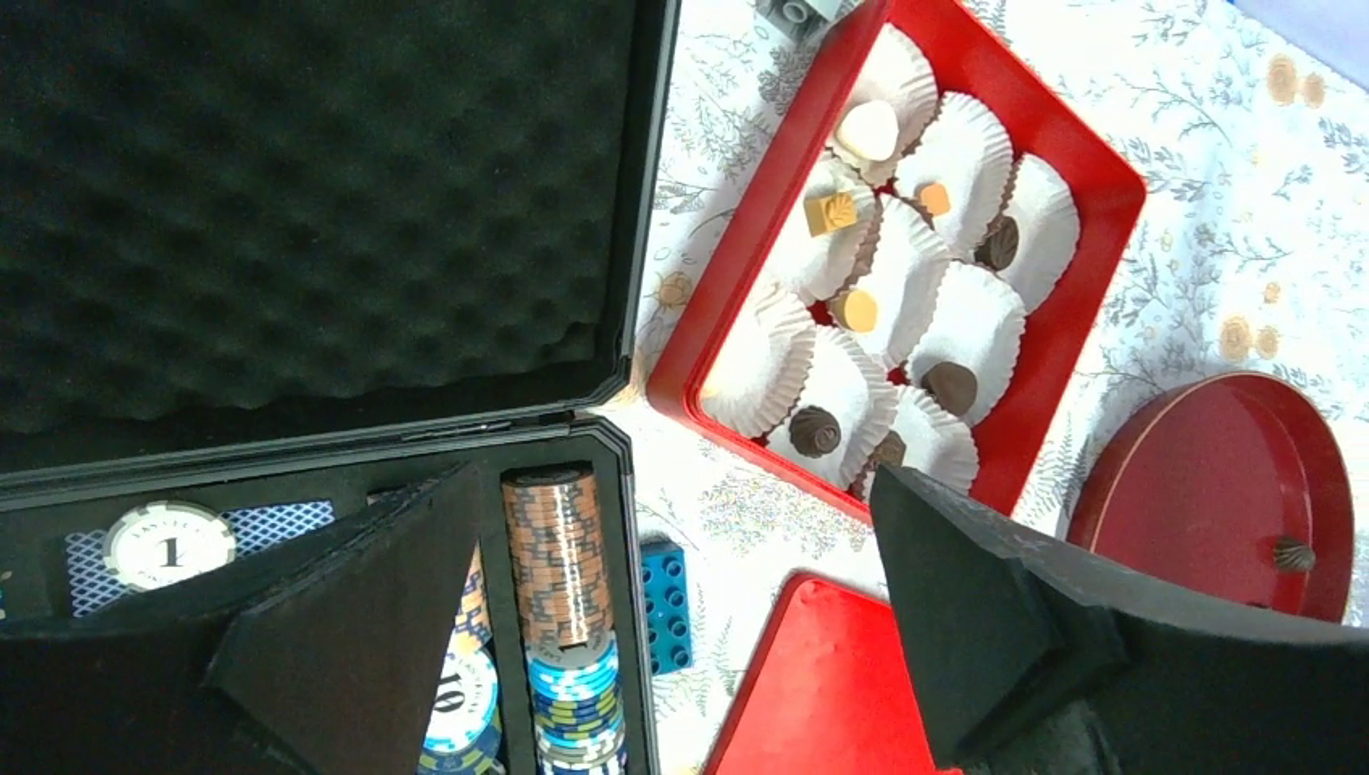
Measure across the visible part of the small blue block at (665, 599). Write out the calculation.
Physical span: about 6.8 cm
Endpoints: (660, 541), (673, 671)
Apparent span = sqrt((673 - 660)^2 + (671 - 541)^2) = 131 px
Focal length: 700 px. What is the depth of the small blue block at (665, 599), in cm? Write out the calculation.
Distance = focal length * physical span / apparent span = 700 * 6.8 / 131 = 36.3 cm
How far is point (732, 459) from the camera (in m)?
0.383
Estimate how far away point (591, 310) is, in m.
0.287
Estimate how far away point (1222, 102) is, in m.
0.510
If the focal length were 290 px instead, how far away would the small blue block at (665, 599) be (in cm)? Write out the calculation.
Distance = focal length * physical span / apparent span = 290 * 6.8 / 131 = 15.1 cm
